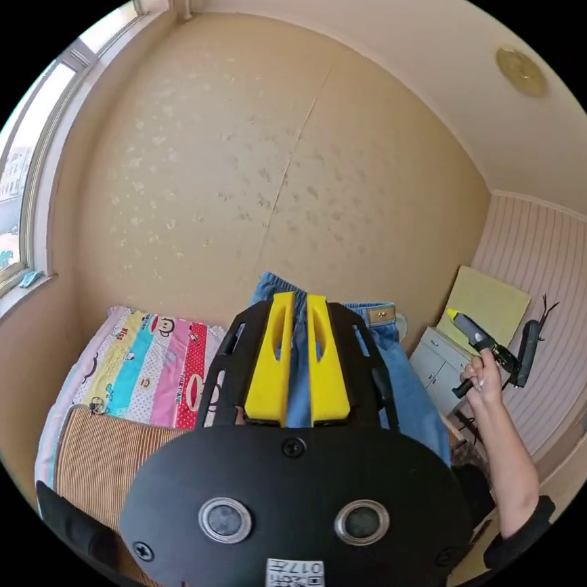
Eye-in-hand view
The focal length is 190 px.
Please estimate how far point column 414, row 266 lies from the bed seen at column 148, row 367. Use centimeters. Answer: about 226cm
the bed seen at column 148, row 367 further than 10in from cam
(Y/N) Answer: Y
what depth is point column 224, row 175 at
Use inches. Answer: about 42in
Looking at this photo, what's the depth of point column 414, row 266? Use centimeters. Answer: about 174cm
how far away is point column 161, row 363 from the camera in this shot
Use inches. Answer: about 28in
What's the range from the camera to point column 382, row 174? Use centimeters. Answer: about 128cm
